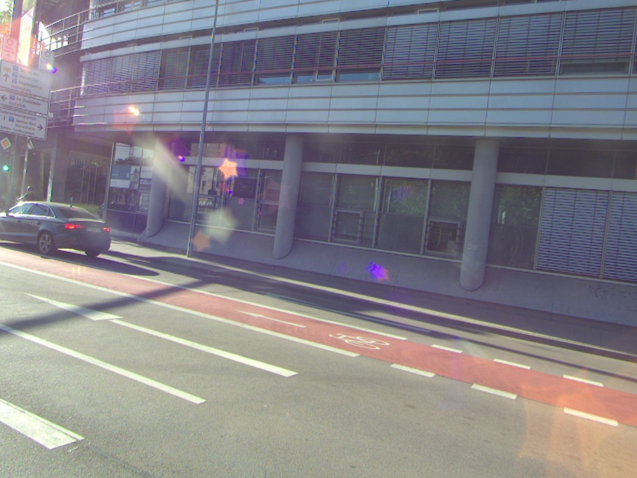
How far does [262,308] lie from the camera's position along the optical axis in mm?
10120

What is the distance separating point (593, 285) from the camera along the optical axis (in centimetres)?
1349

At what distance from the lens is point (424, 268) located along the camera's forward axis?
1507 centimetres

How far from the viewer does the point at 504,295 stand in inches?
545

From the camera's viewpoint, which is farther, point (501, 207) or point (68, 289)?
point (501, 207)

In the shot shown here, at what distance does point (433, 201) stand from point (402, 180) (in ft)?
3.65

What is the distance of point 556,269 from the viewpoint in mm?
14025

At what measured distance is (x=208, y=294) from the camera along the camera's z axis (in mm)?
10869

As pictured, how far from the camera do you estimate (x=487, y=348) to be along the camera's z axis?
9297 mm

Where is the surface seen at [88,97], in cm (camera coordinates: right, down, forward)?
(-994, -588, 2153)

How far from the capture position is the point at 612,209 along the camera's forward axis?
1351 cm

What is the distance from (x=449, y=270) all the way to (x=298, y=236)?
514 cm

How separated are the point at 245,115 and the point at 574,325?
11.2 metres

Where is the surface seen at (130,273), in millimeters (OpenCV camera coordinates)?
(-4608, 826, 12365)

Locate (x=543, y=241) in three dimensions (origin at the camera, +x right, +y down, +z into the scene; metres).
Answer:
(5.90, 0.05, 14.09)

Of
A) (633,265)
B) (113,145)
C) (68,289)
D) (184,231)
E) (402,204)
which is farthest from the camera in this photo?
(113,145)

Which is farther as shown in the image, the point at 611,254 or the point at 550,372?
the point at 611,254

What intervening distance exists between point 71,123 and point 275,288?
54.8 feet

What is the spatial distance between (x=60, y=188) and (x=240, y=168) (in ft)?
42.6

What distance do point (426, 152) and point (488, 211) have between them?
2.69 metres

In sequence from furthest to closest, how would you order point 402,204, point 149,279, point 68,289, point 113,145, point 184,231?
point 113,145 > point 184,231 > point 402,204 > point 149,279 > point 68,289

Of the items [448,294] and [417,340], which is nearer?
[417,340]

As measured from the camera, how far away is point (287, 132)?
53.6 ft
